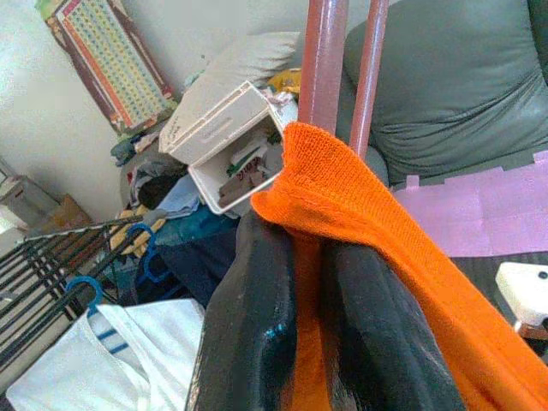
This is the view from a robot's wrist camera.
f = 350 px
Check which of the surface at x=189, y=238 and the pink bars seen at x=324, y=60 is farther from the camera. the surface at x=189, y=238
From the surface at x=294, y=146, how far is the pink bars seen at x=324, y=60? 2cm
What is the depth value of the surface at x=458, y=188? 103cm
Any idea how far the surface at x=192, y=153 is from the surface at x=278, y=236? 118cm
